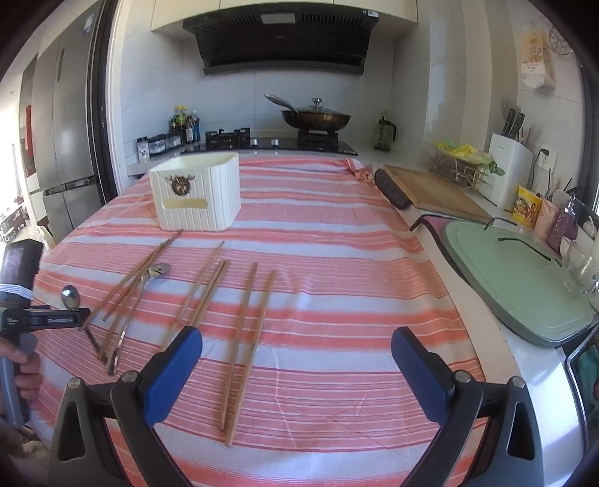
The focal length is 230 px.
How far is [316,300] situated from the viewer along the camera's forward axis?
0.279 meters

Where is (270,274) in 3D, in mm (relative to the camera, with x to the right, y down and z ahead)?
(-35, 21, 317)

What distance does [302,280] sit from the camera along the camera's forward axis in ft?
1.011

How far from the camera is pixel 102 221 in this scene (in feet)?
1.439

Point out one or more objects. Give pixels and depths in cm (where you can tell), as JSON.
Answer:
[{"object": "cream ribbed utensil holder", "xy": [197, 193], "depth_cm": 36.0}, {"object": "pink-and-white striped tablecloth", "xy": [337, 262], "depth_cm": 34.3}, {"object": "green cutting board", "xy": [520, 285]}]

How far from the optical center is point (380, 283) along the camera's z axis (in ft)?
1.004

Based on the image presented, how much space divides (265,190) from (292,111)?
0.469 m

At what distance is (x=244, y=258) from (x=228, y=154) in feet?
0.799

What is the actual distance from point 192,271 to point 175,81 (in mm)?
1347

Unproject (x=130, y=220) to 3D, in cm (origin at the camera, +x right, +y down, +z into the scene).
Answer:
(-39.3, -9.2, 43.9)

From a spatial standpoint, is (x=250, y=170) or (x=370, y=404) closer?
(x=370, y=404)

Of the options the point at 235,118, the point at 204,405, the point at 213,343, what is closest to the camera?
the point at 204,405

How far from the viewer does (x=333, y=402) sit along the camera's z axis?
174 mm

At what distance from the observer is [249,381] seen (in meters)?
0.190

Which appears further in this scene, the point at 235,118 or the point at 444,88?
the point at 235,118

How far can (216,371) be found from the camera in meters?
0.194

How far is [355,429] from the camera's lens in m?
0.150

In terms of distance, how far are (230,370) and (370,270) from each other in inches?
9.29
